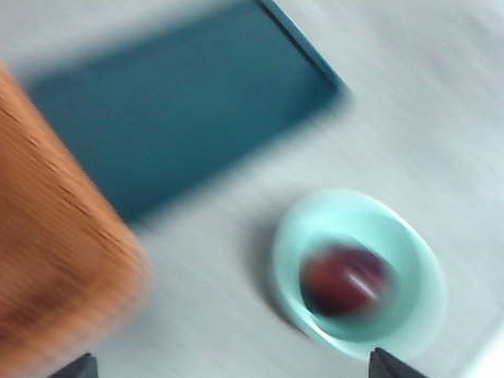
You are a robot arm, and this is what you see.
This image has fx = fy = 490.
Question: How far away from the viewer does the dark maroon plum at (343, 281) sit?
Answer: 34.8 centimeters

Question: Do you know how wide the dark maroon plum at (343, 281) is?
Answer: 6.5 centimeters

